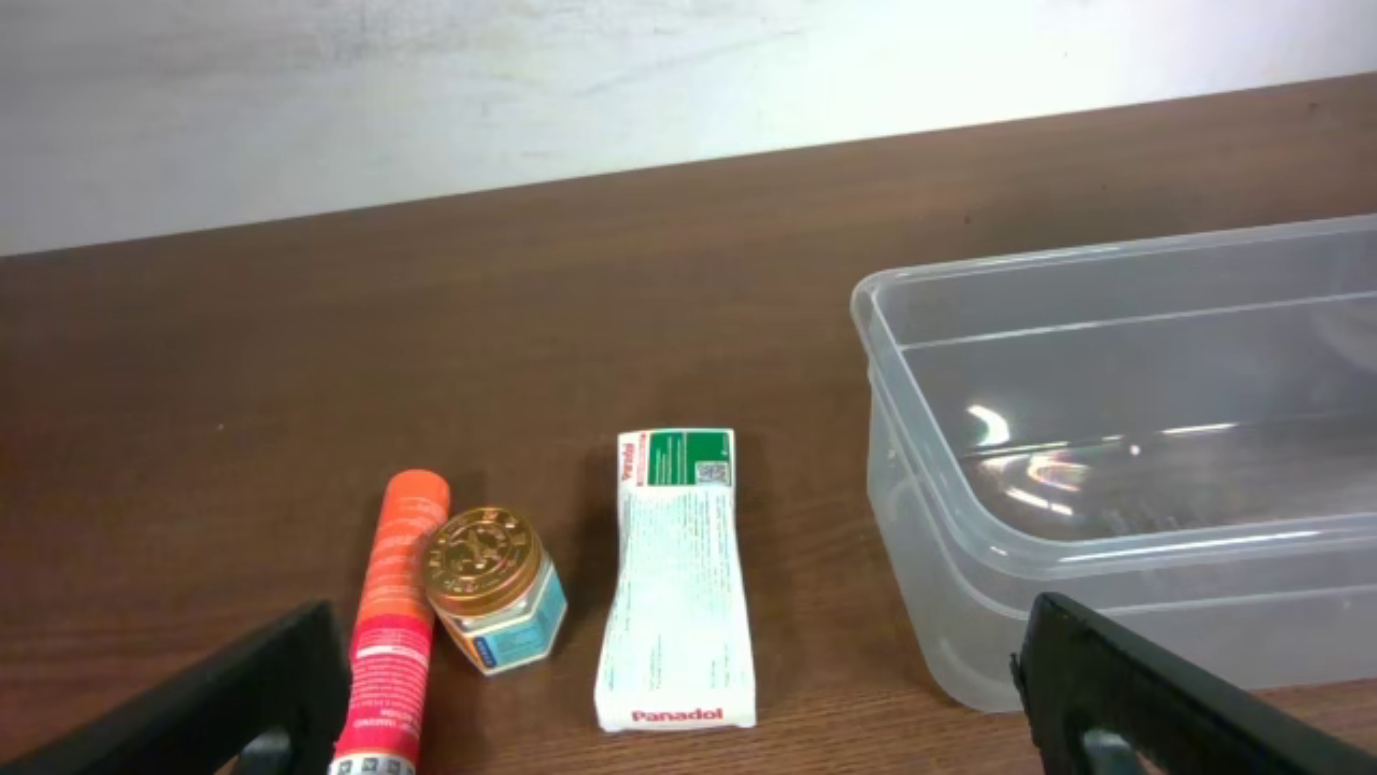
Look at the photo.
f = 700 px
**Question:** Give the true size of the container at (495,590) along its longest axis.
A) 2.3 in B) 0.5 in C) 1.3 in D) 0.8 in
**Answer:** A

